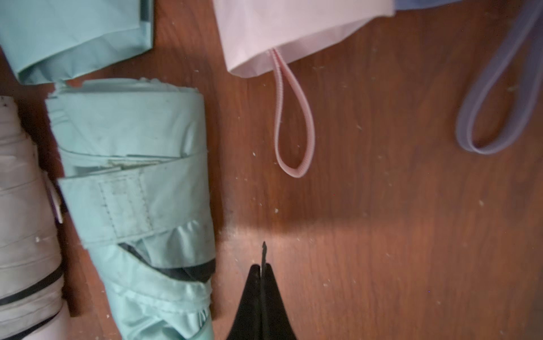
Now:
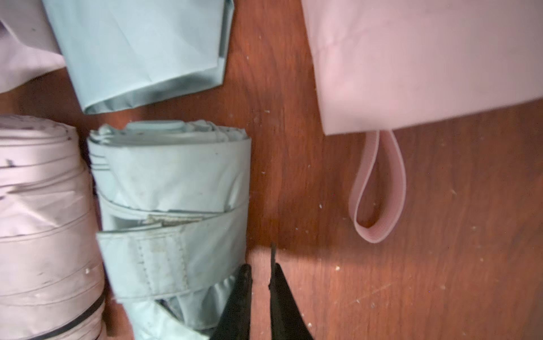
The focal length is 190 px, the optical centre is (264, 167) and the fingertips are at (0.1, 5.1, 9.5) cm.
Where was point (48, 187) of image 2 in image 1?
out of view
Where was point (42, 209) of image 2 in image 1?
out of view
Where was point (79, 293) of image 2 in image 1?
[30, 261]
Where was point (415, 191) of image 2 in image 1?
[329, 131]
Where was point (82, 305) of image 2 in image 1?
[35, 275]
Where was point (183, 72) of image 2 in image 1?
[107, 31]
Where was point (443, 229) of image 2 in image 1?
[356, 162]
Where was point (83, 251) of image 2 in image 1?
[30, 218]
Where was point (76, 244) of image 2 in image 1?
[21, 210]
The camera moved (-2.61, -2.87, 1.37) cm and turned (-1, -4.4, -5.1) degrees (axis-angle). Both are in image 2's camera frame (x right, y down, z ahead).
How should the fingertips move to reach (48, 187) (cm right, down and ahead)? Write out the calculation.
Match in image 1: out of view, so can't triangulate
Depth by eye: about 8.6 cm
Right of the camera = (x - centre x) * depth / focal length = (48 - 264) * 8.6 / 190 = -9.8 cm
Down from the camera = (y - centre y) * depth / focal length = (187 - 167) * 8.6 / 190 = 0.9 cm
Offset = (right, down, depth) - fingertips = (-9.8, 0.9, 8.6) - (0.1, 5.1, 9.5) = (-9.9, -4.2, -0.9) cm
Between the fingers? no
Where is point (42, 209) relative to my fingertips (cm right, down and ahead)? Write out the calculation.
Match in image 1: out of view, so can't triangulate
Depth by eye: about 8.6 cm
Right of the camera = (x - centre x) * depth / focal length = (42 - 264) * 8.6 / 190 = -10.0 cm
Down from the camera = (y - centre y) * depth / focal length = (209 - 167) * 8.6 / 190 = 1.9 cm
Offset = (right, down, depth) - fingertips = (-10.0, 1.9, 8.6) - (0.1, 5.1, 9.5) = (-10.1, -3.2, -0.9) cm
Between the fingers? no
